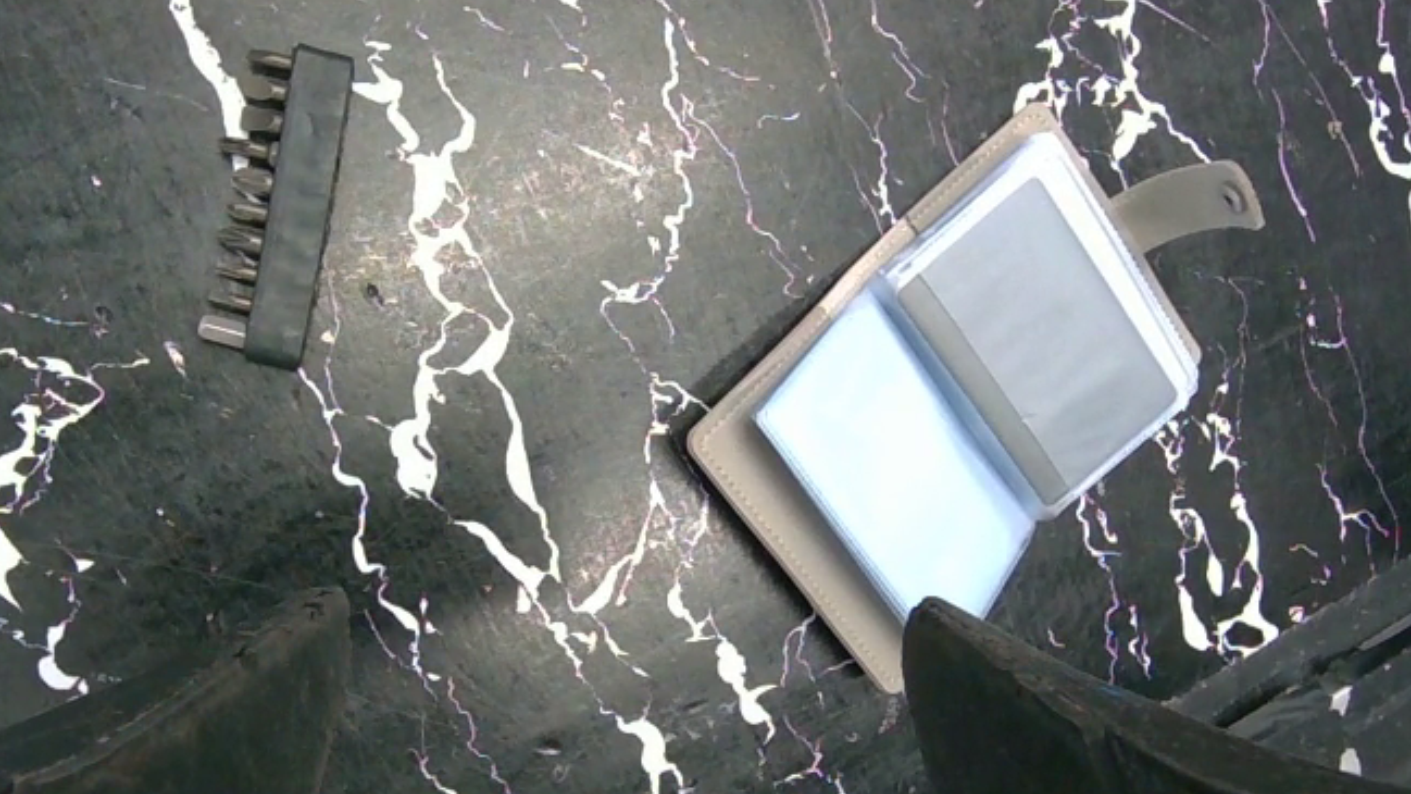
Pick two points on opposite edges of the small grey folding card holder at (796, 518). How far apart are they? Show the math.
Physical size ≈ 17.3 cm
Edge pixels: (786, 573), (1188, 166)
Apparent size = √((1188 − 786)² + (573 − 166)²) = 572 px
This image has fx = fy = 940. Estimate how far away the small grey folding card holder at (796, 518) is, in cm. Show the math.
Distance from the camera = focal length × physical size / apparent size = 940 × 17.3 / 572 = 28.4 cm
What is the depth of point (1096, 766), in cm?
8.8
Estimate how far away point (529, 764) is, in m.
0.269
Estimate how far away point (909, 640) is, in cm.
14.9
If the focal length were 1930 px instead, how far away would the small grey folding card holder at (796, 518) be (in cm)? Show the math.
Distance from the camera = focal length × physical size / apparent size = 1930 × 17.3 / 572 = 58.4 cm
